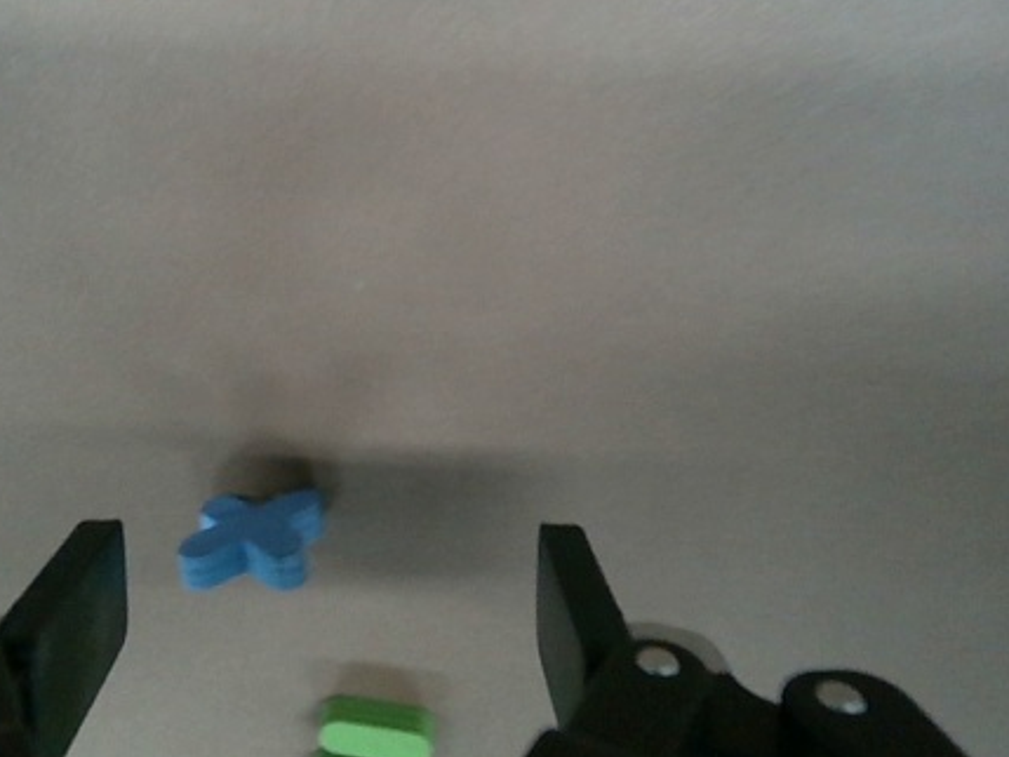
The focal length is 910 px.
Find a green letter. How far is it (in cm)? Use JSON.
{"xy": [370, 741], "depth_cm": 19.1}
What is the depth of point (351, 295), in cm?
17.4
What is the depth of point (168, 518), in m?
0.188
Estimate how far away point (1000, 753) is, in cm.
19.4
